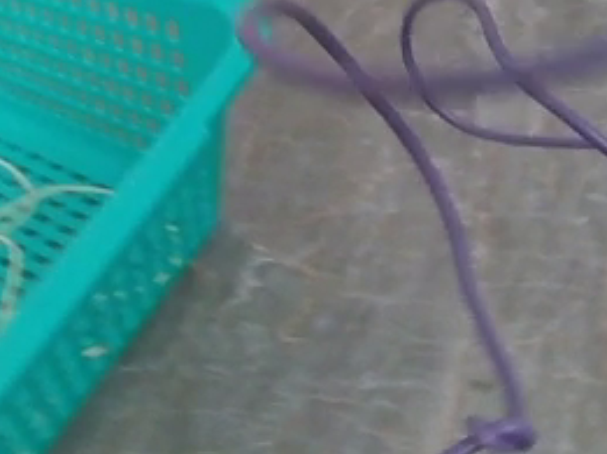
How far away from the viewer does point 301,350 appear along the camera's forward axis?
0.357m

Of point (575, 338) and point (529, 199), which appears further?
point (529, 199)

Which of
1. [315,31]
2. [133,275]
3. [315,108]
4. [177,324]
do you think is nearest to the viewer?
[133,275]

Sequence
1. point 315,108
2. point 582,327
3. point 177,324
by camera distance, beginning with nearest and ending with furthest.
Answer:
point 582,327, point 177,324, point 315,108

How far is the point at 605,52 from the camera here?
1.382ft

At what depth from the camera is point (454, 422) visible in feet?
1.093

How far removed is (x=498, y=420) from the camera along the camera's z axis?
1.080ft

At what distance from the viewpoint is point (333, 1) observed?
1.544ft

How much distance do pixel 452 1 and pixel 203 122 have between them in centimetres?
21.1

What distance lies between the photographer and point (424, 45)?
1.450 feet

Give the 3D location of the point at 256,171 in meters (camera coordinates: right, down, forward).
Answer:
(-0.021, -0.025, 0.413)

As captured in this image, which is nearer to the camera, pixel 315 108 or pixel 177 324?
pixel 177 324

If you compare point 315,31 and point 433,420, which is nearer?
point 433,420

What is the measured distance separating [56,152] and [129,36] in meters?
0.094

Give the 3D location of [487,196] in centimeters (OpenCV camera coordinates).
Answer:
(7.4, -1.3, 38.7)

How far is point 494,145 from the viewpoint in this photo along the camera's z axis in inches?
15.77

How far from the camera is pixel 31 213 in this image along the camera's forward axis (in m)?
0.414

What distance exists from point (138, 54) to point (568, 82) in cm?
18.9

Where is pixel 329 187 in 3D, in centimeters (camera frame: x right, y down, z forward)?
(1.0, -1.7, 40.1)

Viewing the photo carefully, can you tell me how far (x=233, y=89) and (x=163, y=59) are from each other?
0.075 metres

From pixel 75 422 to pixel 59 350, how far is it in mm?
66

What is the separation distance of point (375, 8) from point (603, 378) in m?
0.218

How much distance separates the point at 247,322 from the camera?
36.9cm
